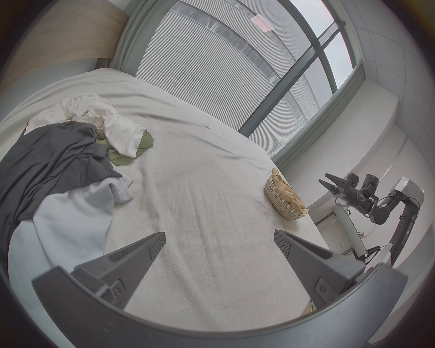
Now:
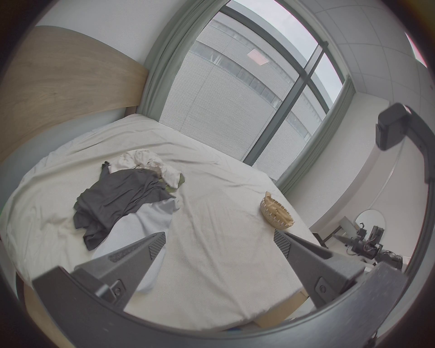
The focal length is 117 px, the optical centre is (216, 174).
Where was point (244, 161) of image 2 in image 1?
[239, 131]
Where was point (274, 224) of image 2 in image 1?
[286, 214]
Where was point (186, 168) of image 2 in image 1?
[160, 127]
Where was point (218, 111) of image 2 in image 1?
[213, 67]
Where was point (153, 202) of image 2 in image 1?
[70, 190]
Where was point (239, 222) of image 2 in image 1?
[243, 216]
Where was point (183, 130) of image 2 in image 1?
[166, 87]
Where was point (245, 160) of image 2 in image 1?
[239, 131]
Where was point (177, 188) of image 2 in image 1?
[134, 157]
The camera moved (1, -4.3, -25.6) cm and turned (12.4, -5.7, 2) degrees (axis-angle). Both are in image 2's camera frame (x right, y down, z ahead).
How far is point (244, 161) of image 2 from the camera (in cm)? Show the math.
In image 1: (239, 131)
Lens distortion: small
With the camera's turn undone = (239, 131) rotated by (-12.4, 5.7, -2) degrees = (249, 156)
Disparity in x = 249 - 244 = 5 px, too small to triangulate
Depth by eye: about 177.1 cm
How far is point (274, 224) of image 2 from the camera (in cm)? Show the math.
In image 1: (286, 214)
Lens distortion: too large to triangulate
Depth by eye: about 63.4 cm
